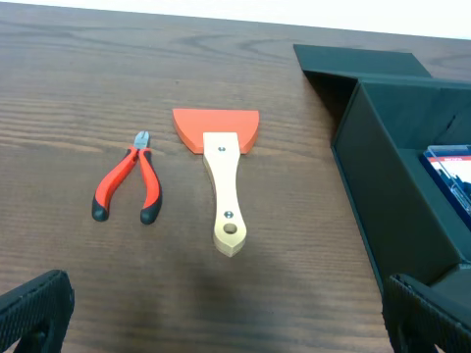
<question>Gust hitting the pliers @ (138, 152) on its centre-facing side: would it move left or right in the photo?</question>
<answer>left</answer>
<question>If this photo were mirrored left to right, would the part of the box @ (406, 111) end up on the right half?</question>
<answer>no</answer>
